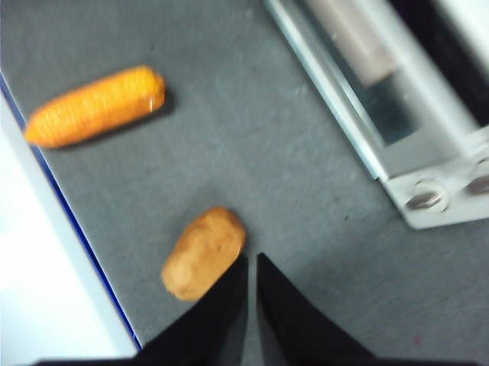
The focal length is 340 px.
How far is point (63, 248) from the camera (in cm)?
32.1
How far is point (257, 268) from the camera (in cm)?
10.7
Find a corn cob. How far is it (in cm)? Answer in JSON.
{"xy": [95, 105], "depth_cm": 32.5}
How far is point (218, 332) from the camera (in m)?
0.074
